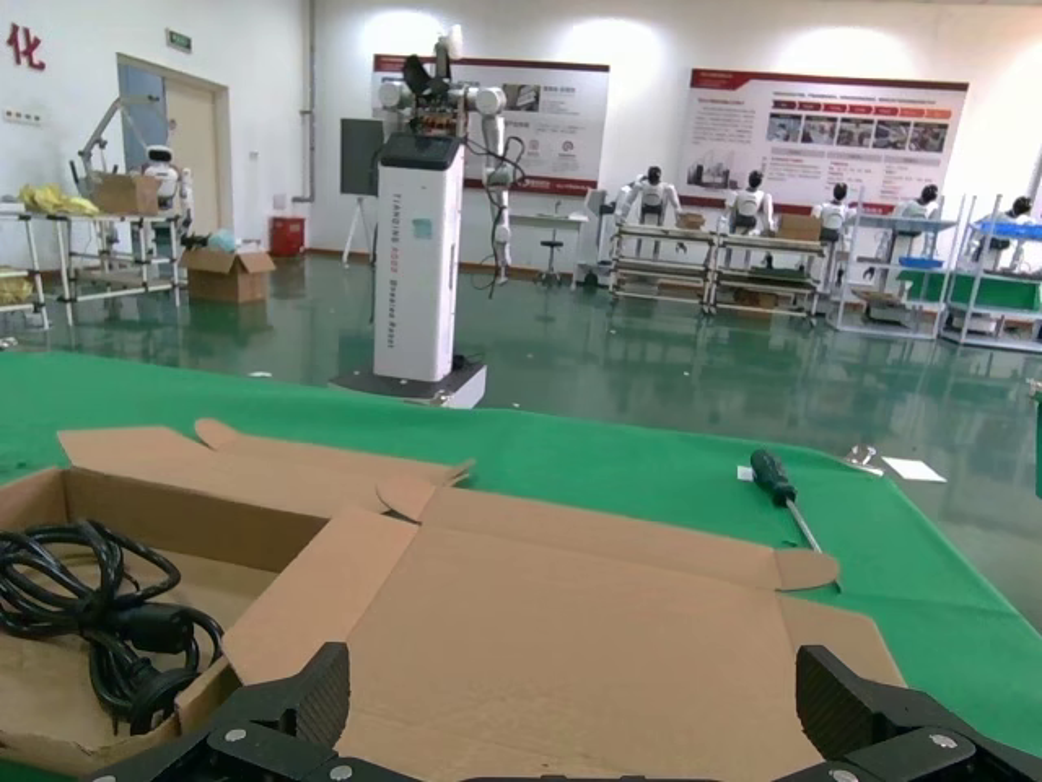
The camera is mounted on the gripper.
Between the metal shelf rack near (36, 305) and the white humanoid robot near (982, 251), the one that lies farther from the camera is the white humanoid robot.
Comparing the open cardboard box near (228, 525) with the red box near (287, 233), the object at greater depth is the red box.
